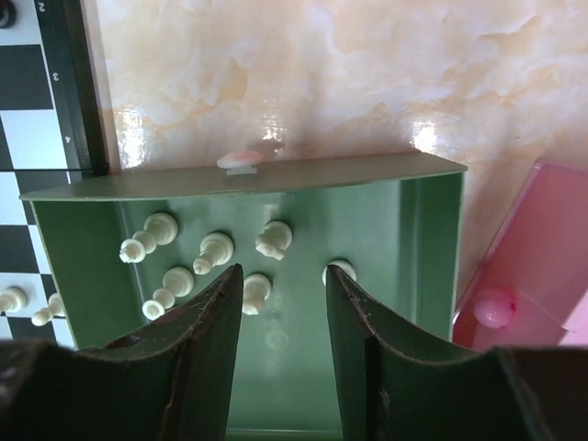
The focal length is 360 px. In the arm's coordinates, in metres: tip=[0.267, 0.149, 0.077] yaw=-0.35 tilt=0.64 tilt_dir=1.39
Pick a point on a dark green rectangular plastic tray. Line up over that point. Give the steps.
Dark green rectangular plastic tray: at (382, 211)
Going straight down, the gripper lands at: (299, 231)
Offset right in the picture: about 0.046 m
Offset up in the picture: about 0.014 m
Picture right, in the arm's axes = (cos(yaw), sin(yaw)) = (cos(-0.35), sin(-0.35)) = (0.939, -0.343)
Picture up, in the arm's axes = (-sin(yaw), cos(yaw)) = (0.343, 0.939)
Move = offset right * picture right + offset up * picture up = 0.046 * (0.939, -0.343) + 0.014 * (0.343, 0.939) = (0.048, -0.003) m
Target = tip + move = (0.267, 0.149) + (0.048, -0.003) = (0.315, 0.146) m
Distance to move = sqrt(0.048^2 + (-0.003)^2) = 0.048 m
Lined up before moving (within 0.02 m)? 0.048 >= 0.02, so no
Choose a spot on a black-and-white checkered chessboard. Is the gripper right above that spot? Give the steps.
Black-and-white checkered chessboard: at (35, 163)
Going straight down, the gripper lands at: (299, 231)
Offset right in the picture: about -0.148 m
Offset up in the picture: about 0.039 m
Picture right, in the arm's axes = (cos(yaw), sin(yaw)) = (cos(-0.35), sin(-0.35)) = (0.939, -0.343)
Picture up, in the arm's axes = (-sin(yaw), cos(yaw)) = (0.343, 0.939)
Move = offset right * picture right + offset up * picture up = -0.148 * (0.939, -0.343) + 0.039 * (0.343, 0.939) = (-0.126, 0.087) m
Target = tip + move = (0.267, 0.149) + (-0.126, 0.087) = (0.141, 0.236) m
Distance to move = sqrt((-0.126)^2 + 0.087^2) = 0.153 m
Lined up (within 0.02 m)? 0.153 >= 0.02, so no
